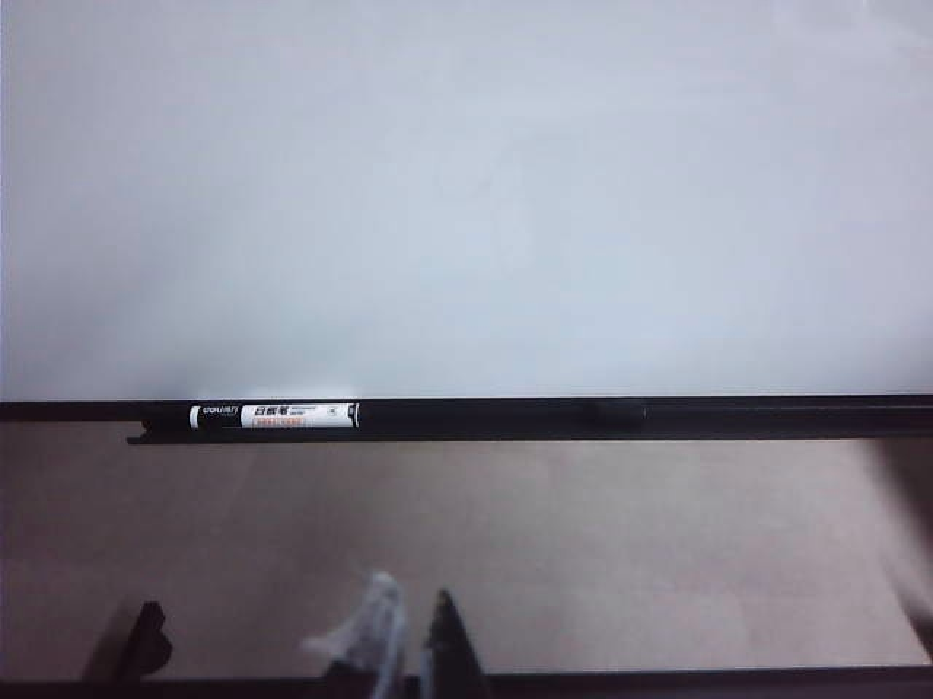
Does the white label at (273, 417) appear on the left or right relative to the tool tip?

left

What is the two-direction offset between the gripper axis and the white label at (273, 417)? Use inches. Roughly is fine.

5 left / 6 down

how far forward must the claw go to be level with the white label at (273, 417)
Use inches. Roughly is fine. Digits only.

11

